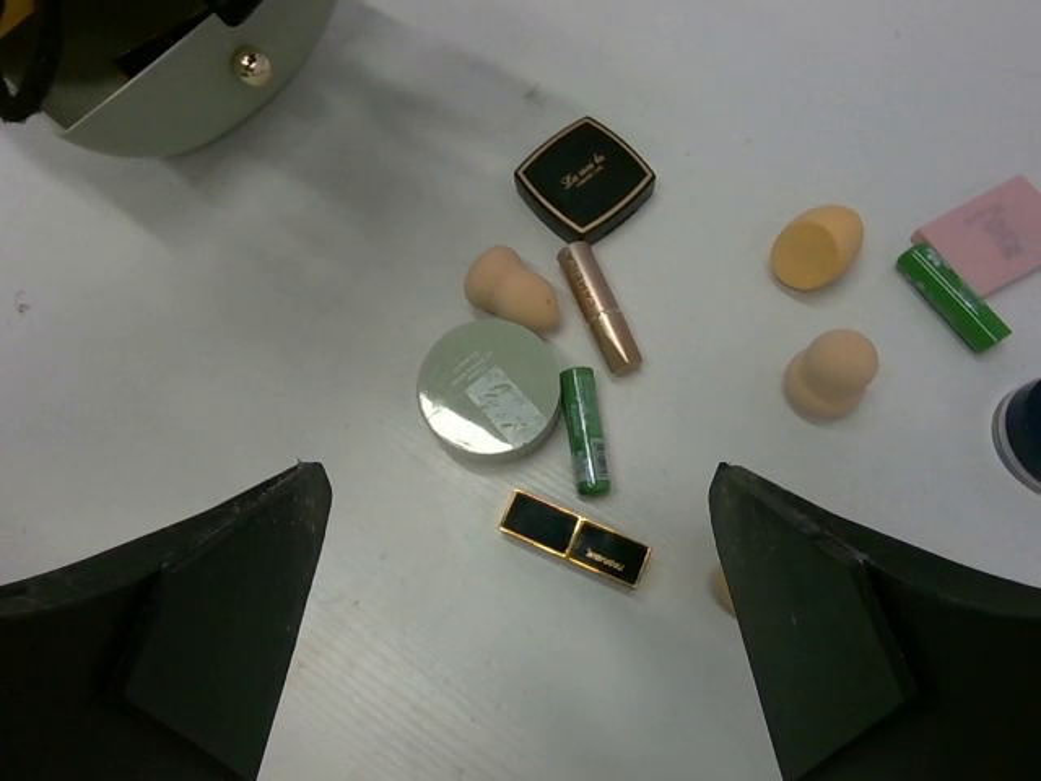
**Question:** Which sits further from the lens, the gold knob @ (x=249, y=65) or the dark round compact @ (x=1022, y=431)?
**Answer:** It's the gold knob.

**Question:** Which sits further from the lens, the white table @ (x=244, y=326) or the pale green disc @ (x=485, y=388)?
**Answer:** It's the white table.

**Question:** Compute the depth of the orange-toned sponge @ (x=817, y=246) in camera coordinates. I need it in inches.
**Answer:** About 13.4 in from the camera.

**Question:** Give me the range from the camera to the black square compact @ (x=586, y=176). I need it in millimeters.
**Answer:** The depth is 379 mm.

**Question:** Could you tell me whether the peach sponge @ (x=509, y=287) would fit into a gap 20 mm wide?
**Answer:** No

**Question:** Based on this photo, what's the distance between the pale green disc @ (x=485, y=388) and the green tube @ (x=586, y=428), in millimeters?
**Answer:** I get 57 mm.

